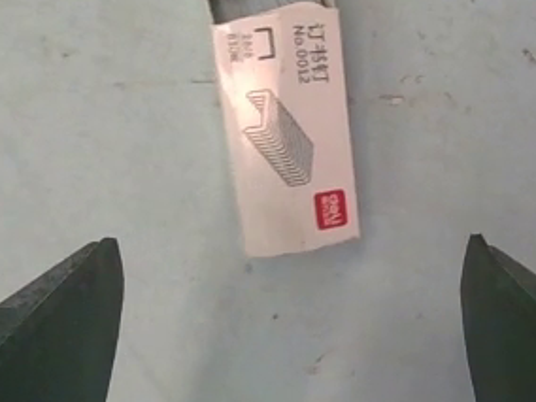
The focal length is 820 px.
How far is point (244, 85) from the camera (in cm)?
18.2
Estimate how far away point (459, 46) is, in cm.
21.1
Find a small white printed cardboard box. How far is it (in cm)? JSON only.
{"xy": [276, 44], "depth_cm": 18.1}
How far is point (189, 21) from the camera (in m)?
0.20
